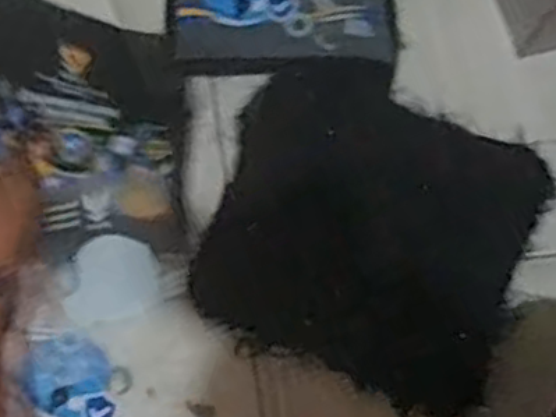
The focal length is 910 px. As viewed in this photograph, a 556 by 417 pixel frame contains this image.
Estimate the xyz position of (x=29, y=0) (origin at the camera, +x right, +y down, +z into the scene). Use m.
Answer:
(-0.168, -0.141, 0.599)

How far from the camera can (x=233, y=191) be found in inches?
24.32

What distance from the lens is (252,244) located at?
24.23 inches

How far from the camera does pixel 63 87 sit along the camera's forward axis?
0.61m

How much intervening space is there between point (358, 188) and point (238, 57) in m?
0.13

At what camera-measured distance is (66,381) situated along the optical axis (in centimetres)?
57.8

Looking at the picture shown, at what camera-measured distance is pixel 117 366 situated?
586 millimetres

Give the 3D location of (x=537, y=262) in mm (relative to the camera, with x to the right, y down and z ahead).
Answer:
(167, 36, 625)

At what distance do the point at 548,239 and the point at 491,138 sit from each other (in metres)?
0.08

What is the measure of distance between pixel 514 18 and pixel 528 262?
0.625ft

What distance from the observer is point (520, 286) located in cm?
61.7

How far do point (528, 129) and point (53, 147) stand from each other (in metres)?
0.33

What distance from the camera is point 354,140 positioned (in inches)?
24.57

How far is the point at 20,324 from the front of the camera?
57.5 centimetres

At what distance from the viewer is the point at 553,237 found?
0.63 m

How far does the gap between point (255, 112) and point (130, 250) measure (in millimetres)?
125

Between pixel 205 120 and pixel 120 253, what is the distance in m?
0.12

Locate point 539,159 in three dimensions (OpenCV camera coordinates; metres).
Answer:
(0.175, -0.033, 0.648)
